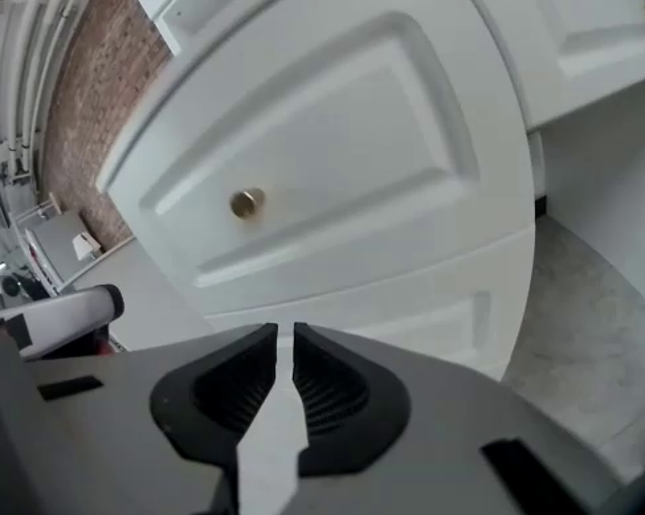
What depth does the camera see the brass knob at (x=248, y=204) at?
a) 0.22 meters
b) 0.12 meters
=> b
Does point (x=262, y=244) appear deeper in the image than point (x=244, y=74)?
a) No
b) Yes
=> b
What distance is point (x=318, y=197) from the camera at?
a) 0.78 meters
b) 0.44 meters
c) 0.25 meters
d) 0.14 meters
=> d
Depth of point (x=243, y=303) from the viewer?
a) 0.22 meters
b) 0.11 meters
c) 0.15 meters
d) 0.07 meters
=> a
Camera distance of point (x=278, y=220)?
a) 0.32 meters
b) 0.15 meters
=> b
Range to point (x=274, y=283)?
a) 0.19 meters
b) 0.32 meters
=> a
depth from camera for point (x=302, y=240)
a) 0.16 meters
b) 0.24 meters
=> a
